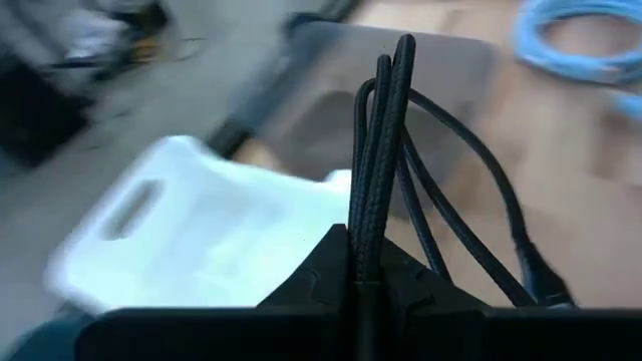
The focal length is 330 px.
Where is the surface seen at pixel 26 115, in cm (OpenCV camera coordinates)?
(-182.7, -41.7, 197.5)

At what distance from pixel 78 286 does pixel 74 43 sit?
10.990 feet

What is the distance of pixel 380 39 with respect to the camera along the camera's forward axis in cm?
42.2

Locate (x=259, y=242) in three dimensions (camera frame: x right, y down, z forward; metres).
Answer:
(-0.058, 0.053, 0.291)

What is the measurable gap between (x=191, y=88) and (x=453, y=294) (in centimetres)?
240.2

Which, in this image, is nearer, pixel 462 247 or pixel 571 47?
pixel 462 247

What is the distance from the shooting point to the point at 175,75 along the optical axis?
7.698ft

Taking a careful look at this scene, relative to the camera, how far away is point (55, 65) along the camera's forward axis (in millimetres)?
2609

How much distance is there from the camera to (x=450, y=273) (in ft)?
0.778

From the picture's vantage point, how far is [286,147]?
0.357 metres

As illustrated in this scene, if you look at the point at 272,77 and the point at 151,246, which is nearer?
the point at 151,246

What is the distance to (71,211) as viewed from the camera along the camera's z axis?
1725mm

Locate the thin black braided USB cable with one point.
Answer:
[379,150]

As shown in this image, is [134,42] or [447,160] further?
[134,42]

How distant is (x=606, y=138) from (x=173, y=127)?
81.61 inches

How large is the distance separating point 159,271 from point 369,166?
25.8 cm

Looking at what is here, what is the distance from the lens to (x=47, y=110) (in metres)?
2.053

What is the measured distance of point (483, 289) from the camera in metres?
0.225
